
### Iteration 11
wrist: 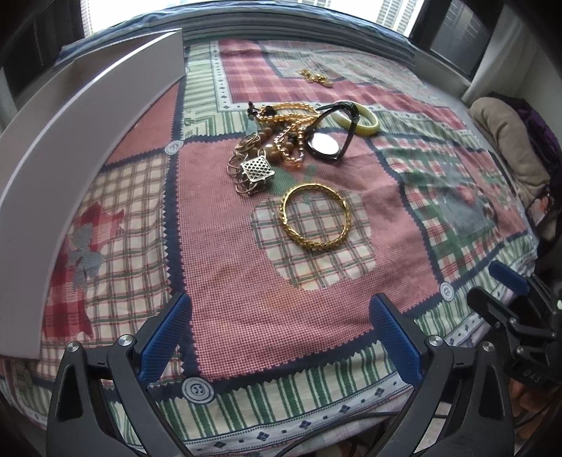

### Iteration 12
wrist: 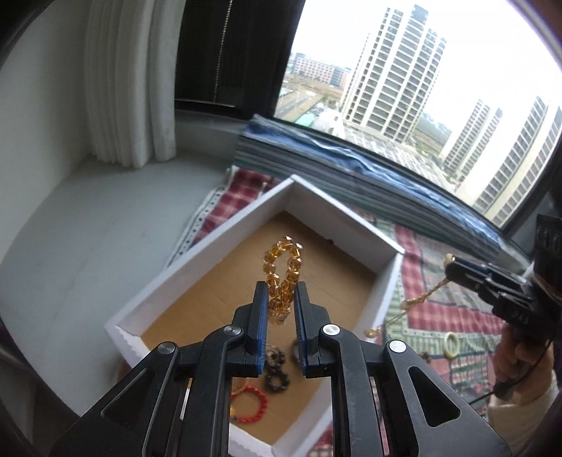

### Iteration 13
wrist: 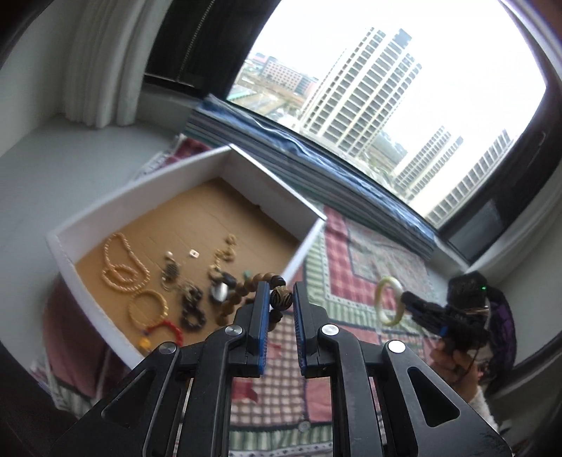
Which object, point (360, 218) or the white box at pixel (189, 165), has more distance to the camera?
The farther one is point (360, 218).
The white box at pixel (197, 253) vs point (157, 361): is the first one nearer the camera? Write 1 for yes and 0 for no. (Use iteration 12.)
0
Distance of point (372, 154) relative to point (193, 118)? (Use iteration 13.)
It's about 27.5 inches.
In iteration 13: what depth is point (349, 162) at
Somewhere near 33.2 inches.
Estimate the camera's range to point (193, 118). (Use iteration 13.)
Depth: 22.9 inches.
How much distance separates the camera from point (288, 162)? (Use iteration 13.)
Somewhere near 26.7 inches.
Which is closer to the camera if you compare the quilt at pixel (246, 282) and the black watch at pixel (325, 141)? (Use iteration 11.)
Closer: the quilt
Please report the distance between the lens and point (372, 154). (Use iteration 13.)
31.7 inches, roughly.
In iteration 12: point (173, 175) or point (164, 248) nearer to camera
Point (164, 248) is nearer.
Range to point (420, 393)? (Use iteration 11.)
Maybe 1.6 inches.
